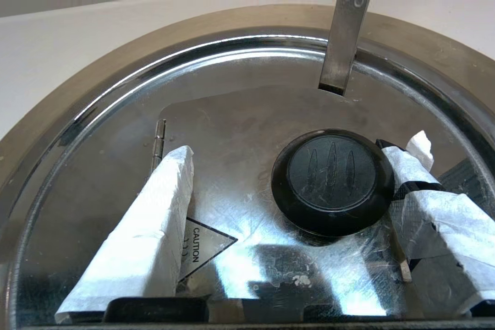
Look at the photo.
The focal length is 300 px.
Tell me the width of the black knob in the real world. Tell me briefly.
Around 4.0 cm, I'd say.

Along the viewing direction, how far away is the flap hinge? Tell me briefly.
Approximately 14.8 cm.

